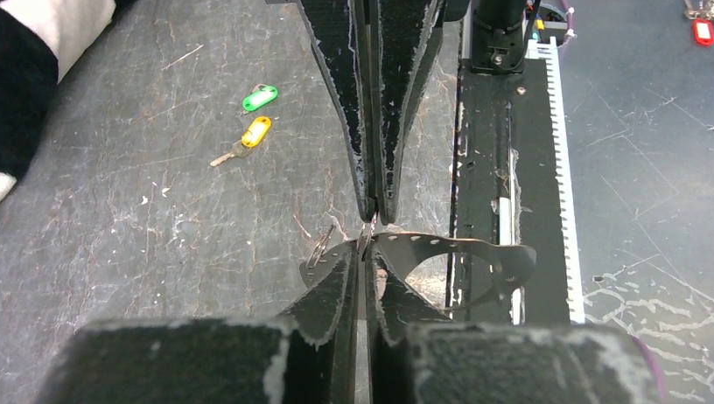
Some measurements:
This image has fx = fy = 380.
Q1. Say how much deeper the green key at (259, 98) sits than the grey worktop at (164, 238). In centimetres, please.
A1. approx. 7.7 cm

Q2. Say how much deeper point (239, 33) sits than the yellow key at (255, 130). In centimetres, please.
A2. approx. 9.0 cm

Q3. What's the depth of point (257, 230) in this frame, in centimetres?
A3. approx. 41.6 cm

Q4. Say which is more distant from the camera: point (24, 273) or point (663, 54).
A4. point (663, 54)

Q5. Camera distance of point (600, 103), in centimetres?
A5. approx. 46.2 cm

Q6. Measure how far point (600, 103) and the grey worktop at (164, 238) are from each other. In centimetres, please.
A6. approx. 54.3 cm

